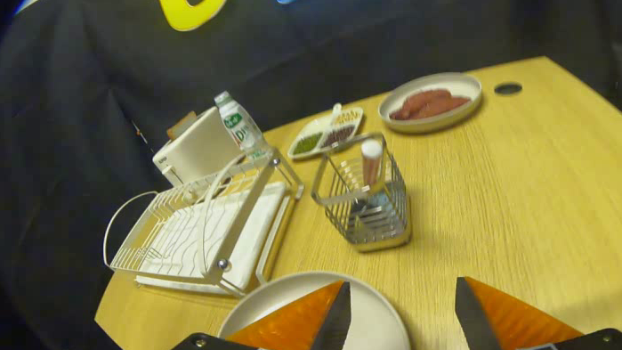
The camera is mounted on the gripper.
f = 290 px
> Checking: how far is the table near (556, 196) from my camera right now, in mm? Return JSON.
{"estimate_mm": 209}
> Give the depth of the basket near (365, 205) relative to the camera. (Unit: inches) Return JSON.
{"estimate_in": 12.1}
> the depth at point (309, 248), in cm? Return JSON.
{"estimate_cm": 34.4}
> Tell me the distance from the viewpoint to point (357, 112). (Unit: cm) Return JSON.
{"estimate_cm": 57.3}
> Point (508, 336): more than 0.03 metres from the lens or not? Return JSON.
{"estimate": true}
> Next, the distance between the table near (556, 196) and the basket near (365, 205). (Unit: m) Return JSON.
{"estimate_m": 0.203}
